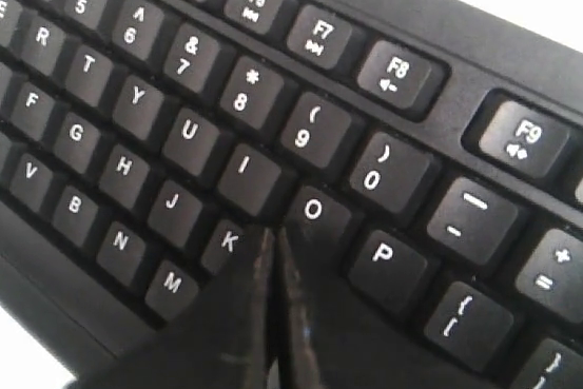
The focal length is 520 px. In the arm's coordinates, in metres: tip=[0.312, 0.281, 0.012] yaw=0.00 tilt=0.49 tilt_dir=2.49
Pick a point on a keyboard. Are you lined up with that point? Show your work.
Keyboard: pixel (154, 88)
Going straight down, the gripper lands at: (286, 282)
Gap right in the picture ≈ -0.040 m
Gap up in the picture ≈ 0.047 m
Picture right, in the arm's axes = (cos(yaw), sin(yaw)) = (cos(0.00), sin(0.00)) = (1.000, 0.000)
Picture up, in the arm's axes = (-sin(yaw), cos(yaw)) = (0.000, 1.000)
Move = gap right × picture right + gap up × picture up = -0.040 × (1.000, 0.000) + 0.047 × (0.000, 1.000) = (-0.040, 0.047) m
Target = tip + move = (0.312, 0.281) + (-0.040, 0.047) = (0.272, 0.328) m
Distance to move = √((-0.040)² + 0.047²) = 0.062 m
Lined up (within 0.02 m)? 0.062 ≥ 0.02, so no
